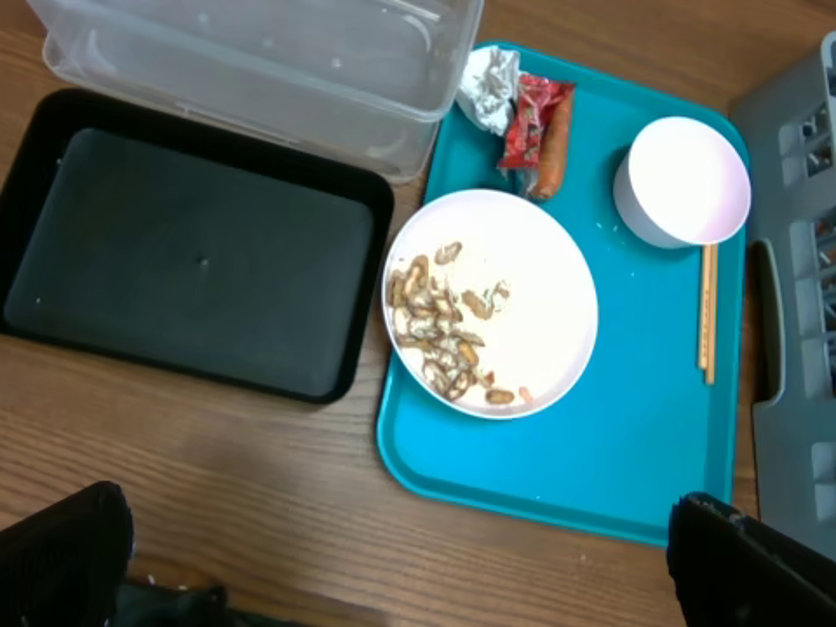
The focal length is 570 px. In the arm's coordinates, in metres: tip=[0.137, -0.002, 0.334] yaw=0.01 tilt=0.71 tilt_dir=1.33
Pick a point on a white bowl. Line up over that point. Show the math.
White bowl: pixel (523, 251)
Spot straight below the gripper: (302, 461)
Error right in the picture ≈ 0.175 m
Error up in the picture ≈ 0.172 m
Picture right, in the arm's axes = (cos(yaw), sin(yaw)) = (cos(0.01), sin(0.01)) = (1.000, 0.010)
Picture up, in the arm's axes = (-sin(yaw), cos(yaw)) = (-0.010, 1.000)
Move = error right · picture right + error up · picture up = 0.175 · (1.000, 0.010) + 0.172 · (-0.010, 1.000) = (0.173, 0.174) m
New position = tip + move = (0.137, -0.002) + (0.173, 0.174) = (0.310, 0.172) m
Distance to move = √(0.173² + 0.174²) = 0.245 m
Lined up before moving (within 0.02 m)? 0.245 ≥ 0.02, so no
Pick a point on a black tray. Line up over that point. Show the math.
Black tray: pixel (182, 244)
Spot straight below the gripper: (302, 461)
Error right in the picture ≈ -0.100 m
Error up in the picture ≈ 0.163 m
Picture right, in the arm's axes = (cos(yaw), sin(yaw)) = (cos(0.01), sin(0.01)) = (1.000, 0.010)
Picture up, in the arm's axes = (-sin(yaw), cos(yaw)) = (-0.010, 1.000)
Move = error right · picture right + error up · picture up = -0.100 · (1.000, 0.010) + 0.163 · (-0.010, 1.000) = (-0.102, 0.162) m
New position = tip + move = (0.137, -0.002) + (-0.102, 0.162) = (0.035, 0.160) m
Distance to move = √((-0.102)² + 0.162²) = 0.191 m
Lined up before moving (within 0.02 m)? 0.191 ≥ 0.02, so no
